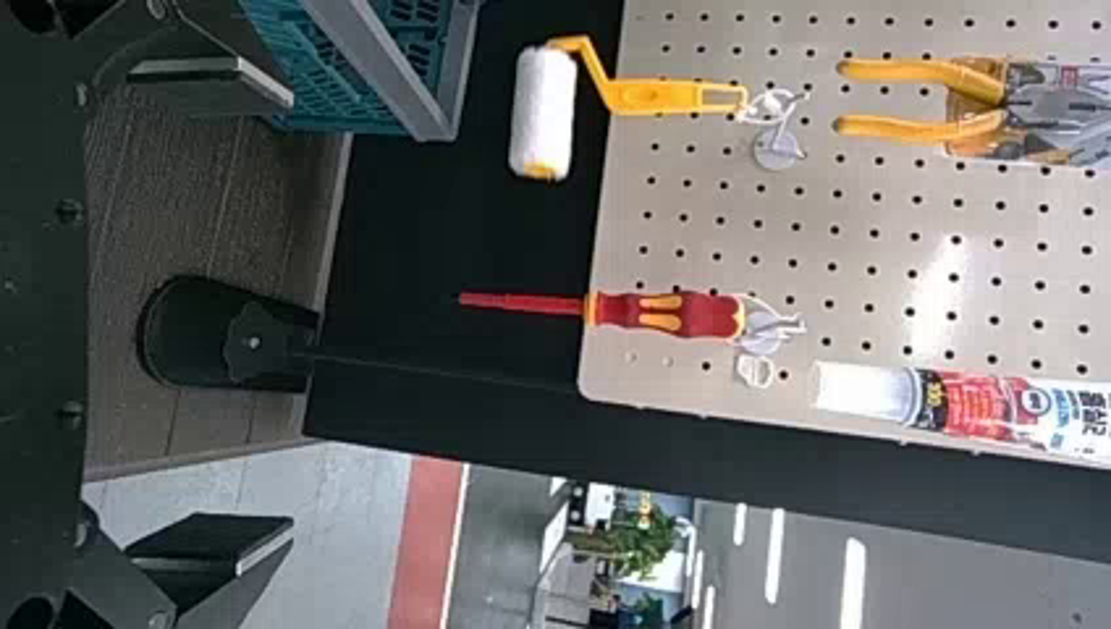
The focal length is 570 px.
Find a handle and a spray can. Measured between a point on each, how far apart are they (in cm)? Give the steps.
Handle: pixel (907, 72), depth ≈ 36.2 cm
Spray can: pixel (1036, 412), depth ≈ 31.7 cm
Offset in the image plane ≈ 21.5 cm
Depth offset = 36.2 - 31.7 = 4.5 cm
Straight-line distance = √(offset in the image plane² + depth offset²) = √(21.5² + 4.5²) = 22.0 cm
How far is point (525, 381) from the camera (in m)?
0.47
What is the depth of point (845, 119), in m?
0.36
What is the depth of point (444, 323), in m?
0.52
